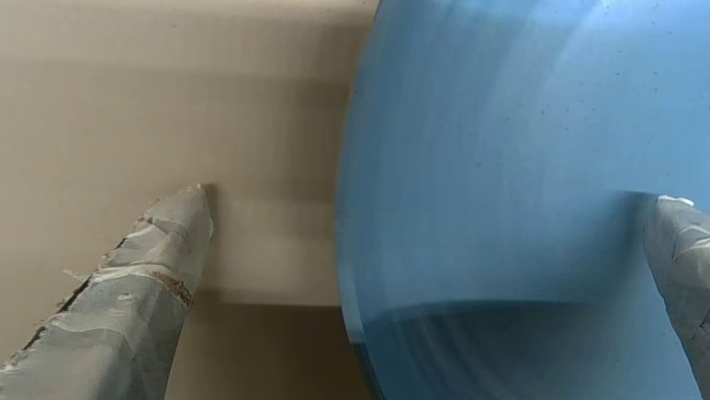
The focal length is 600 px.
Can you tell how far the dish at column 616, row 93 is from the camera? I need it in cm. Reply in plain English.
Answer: The distance between the lens and the dish at column 616, row 93 is 13.4 centimeters.
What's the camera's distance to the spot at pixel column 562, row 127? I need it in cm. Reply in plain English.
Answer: The spot at pixel column 562, row 127 is at a depth of 13.4 centimeters.
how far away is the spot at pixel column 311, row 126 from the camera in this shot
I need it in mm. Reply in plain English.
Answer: The camera sees the spot at pixel column 311, row 126 at a depth of 133 millimeters.
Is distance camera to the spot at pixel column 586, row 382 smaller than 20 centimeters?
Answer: Yes
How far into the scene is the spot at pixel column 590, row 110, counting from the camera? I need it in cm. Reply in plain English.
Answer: From the lens, the spot at pixel column 590, row 110 is about 13.4 centimeters away.
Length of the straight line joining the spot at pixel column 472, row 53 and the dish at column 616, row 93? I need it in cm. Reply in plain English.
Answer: Going straight from the spot at pixel column 472, row 53 to the dish at column 616, row 93 covers 3.6 centimeters.
